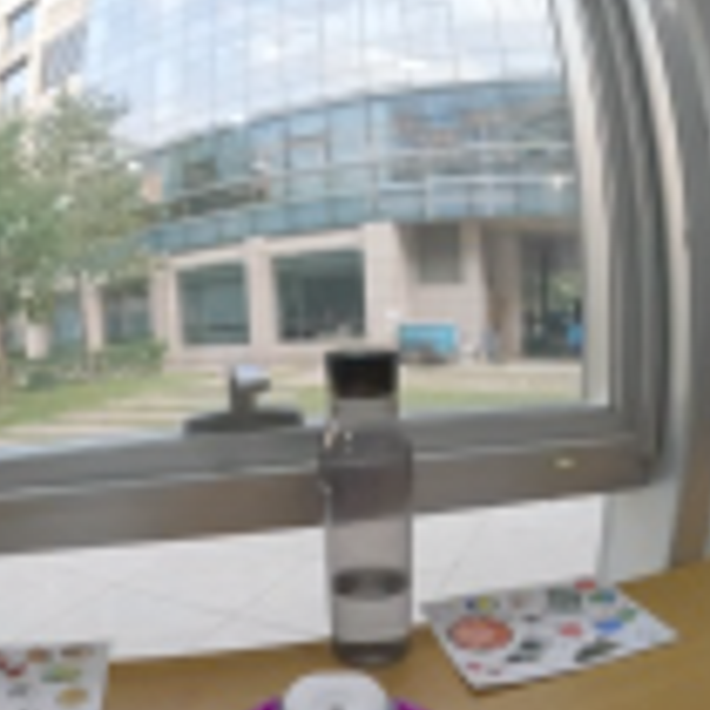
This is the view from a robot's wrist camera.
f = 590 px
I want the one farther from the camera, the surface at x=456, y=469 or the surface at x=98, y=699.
the surface at x=456, y=469
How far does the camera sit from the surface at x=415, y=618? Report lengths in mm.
roughly 510 mm
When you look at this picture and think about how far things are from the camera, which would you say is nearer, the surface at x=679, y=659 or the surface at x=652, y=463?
the surface at x=679, y=659
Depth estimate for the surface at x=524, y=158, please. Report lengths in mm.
roughly 633 mm
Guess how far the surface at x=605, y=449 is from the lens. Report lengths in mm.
roughly 598 mm
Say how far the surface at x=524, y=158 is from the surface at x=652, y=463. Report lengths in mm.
roughly 374 mm
